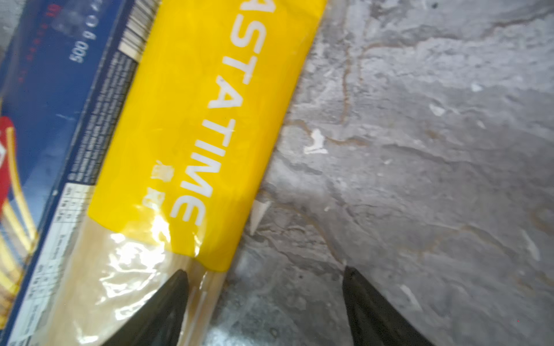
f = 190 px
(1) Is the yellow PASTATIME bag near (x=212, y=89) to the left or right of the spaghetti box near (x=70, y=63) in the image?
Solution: right
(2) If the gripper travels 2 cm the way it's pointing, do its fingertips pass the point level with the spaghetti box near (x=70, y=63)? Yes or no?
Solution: no
